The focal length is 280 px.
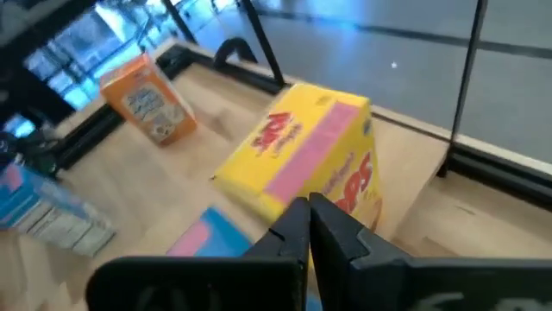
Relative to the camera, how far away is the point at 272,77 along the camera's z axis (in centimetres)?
42.7

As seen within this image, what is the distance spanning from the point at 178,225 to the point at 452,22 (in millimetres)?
2121

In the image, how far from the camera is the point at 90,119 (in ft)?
1.827

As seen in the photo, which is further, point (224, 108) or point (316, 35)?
point (316, 35)

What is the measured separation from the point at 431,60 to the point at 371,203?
179.9 cm

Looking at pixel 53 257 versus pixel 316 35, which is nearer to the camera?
pixel 53 257

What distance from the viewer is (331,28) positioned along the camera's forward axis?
7.392 feet

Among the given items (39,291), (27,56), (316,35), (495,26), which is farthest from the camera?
(316,35)

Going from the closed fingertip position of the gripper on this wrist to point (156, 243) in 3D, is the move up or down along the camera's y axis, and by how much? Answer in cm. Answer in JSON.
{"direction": "down", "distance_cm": 7.1}

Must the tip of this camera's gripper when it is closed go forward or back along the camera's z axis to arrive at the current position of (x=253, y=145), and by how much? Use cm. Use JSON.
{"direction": "forward", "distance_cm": 2.1}

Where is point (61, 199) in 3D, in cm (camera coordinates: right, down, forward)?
(-24.7, 4.9, 31.3)

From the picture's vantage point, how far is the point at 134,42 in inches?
118.75

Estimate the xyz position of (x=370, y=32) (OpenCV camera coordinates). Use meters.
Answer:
(0.653, -0.902, 2.038)

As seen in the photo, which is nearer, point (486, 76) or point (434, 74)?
point (486, 76)

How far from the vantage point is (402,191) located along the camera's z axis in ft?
0.731

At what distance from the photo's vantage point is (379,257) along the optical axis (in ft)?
0.198

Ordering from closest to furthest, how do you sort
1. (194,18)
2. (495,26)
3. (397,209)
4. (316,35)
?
1. (397,209)
2. (495,26)
3. (316,35)
4. (194,18)

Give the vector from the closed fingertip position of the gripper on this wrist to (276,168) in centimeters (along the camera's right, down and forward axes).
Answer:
(-1.2, -1.3, 0.8)

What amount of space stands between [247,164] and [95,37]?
342.8cm

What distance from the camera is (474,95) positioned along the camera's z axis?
4.474 ft

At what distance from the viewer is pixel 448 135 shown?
248 mm

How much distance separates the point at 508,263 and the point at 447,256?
8.90 inches

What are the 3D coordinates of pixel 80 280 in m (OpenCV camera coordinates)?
(-0.246, 0.152, 0.340)

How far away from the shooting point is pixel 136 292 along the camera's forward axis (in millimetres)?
37

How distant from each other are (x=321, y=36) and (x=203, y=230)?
7.771ft

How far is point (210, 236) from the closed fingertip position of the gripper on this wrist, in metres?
0.040

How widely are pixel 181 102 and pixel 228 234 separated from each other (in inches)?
13.72
